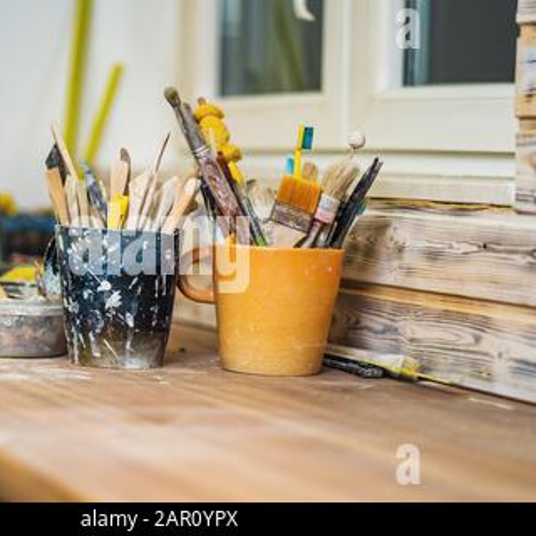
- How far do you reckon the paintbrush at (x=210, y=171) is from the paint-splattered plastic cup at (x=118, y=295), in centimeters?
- approx. 11.8 centimeters
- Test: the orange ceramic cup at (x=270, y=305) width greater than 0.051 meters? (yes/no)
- yes
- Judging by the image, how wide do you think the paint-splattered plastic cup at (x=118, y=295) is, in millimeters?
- approx. 105 millimeters
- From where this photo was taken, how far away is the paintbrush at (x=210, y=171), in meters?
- approx. 1.384 meters
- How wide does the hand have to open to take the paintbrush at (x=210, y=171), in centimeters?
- approx. 1.5 centimeters
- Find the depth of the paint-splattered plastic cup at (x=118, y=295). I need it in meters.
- approx. 1.382 meters
